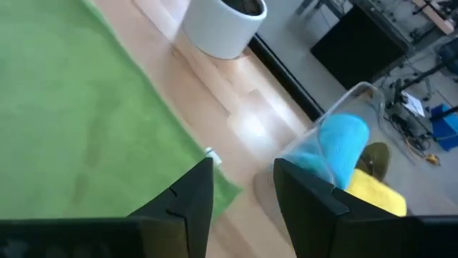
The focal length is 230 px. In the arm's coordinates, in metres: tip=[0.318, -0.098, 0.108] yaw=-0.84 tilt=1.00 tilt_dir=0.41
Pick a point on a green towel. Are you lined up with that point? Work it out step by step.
Green towel: pixel (99, 147)
Where the gripper would land if lowered vertically: (179, 218)
Gap right in the picture ≈ -0.078 m
Gap up in the picture ≈ 0.051 m
Picture right, in the arm's axes = (cos(yaw), sin(yaw)) = (cos(-0.84), sin(-0.84)) = (0.667, -0.745)
Picture up, in the arm's axes = (-sin(yaw), cos(yaw)) = (0.745, 0.667)
Move = gap right · picture right + gap up · picture up = -0.078 · (0.667, -0.745) + 0.051 · (0.745, 0.667) = (-0.014, 0.092) m
Goal = tip + move = (0.318, -0.098) + (-0.014, 0.092) = (0.304, -0.006) m
Length of the move = √((-0.014)² + 0.092²) = 0.093 m
Lined up (within 0.02 m)? 0.093 ≥ 0.02, so no
